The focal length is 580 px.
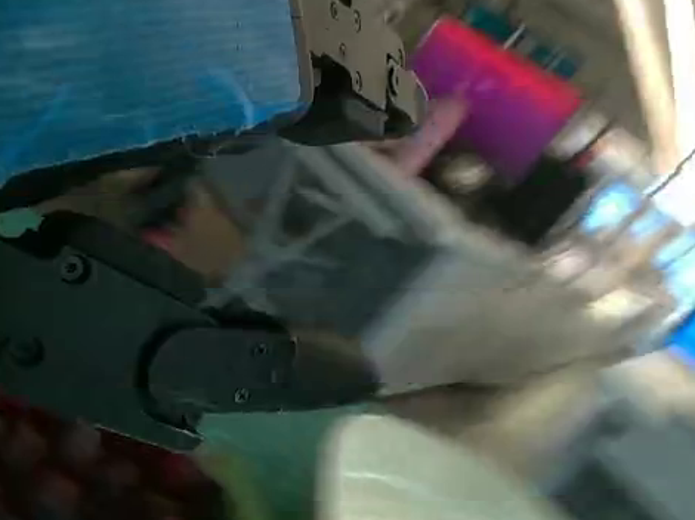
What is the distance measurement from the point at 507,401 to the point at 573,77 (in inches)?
103.04

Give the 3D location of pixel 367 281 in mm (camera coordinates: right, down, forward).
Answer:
(64, 70, 1942)

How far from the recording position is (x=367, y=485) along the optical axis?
1.177ft

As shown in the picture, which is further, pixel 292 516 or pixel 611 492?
pixel 611 492

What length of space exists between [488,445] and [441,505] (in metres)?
2.640

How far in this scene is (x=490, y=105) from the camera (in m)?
1.939

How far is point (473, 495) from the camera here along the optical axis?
0.403 meters

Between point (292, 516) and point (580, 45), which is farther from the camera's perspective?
point (580, 45)

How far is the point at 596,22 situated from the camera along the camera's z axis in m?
4.474

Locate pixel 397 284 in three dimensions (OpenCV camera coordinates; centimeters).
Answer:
(16.0, 7.9, 192.4)

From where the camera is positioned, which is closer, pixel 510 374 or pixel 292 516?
pixel 292 516

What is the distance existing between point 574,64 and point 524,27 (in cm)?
48.5

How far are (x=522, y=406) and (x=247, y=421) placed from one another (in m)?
3.570

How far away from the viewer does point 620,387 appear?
51.89 inches

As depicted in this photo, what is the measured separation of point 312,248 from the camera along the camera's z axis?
195.0cm

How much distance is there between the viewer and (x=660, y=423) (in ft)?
4.092

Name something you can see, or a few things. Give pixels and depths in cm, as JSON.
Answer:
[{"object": "red grapes", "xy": [2, 477], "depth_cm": 20.4}]

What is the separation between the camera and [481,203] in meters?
2.158
